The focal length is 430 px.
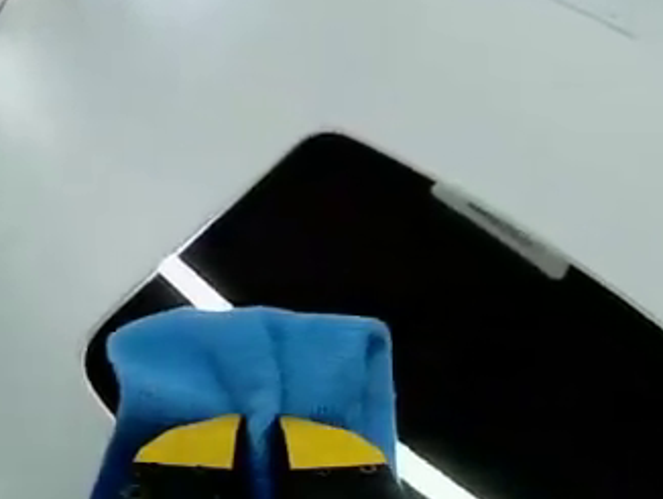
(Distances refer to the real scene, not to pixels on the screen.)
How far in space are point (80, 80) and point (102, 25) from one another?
95 millimetres

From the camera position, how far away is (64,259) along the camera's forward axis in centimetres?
17.2

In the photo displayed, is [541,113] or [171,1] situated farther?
[171,1]

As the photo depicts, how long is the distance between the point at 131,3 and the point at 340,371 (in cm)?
38.9

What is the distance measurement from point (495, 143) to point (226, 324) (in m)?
0.166

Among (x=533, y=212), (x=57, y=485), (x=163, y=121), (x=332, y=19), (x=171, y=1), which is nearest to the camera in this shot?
(x=57, y=485)

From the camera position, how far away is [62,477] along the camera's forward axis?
0.120 meters

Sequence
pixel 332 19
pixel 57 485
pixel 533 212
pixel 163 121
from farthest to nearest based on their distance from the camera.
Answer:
pixel 332 19 → pixel 163 121 → pixel 533 212 → pixel 57 485

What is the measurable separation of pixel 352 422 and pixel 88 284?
126mm

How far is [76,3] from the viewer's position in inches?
13.84

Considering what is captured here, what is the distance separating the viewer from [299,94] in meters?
0.234

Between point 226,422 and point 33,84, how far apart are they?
311 millimetres

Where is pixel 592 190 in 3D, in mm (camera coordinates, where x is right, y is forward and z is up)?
(140, 196, 28)

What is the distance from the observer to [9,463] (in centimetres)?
11.9

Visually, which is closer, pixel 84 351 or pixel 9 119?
pixel 84 351

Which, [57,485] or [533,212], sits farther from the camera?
[533,212]

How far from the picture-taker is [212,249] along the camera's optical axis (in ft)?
0.560

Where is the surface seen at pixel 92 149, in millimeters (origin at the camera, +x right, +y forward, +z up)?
(-134, 213, 57)

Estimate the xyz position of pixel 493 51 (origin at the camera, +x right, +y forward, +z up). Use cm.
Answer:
(11.9, 26.4, 13.2)

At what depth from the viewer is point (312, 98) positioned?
0.762ft

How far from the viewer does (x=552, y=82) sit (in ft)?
0.813

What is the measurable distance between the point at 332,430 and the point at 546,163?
0.178m

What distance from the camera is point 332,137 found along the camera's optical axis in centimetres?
20.6
